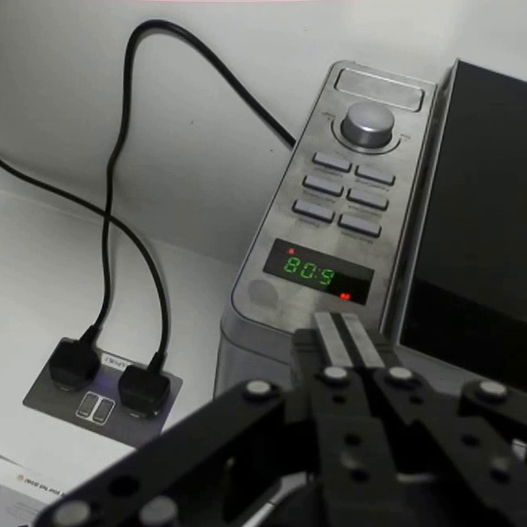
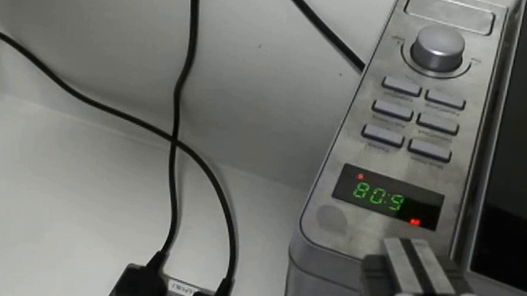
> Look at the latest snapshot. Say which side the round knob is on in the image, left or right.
right
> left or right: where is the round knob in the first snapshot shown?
right
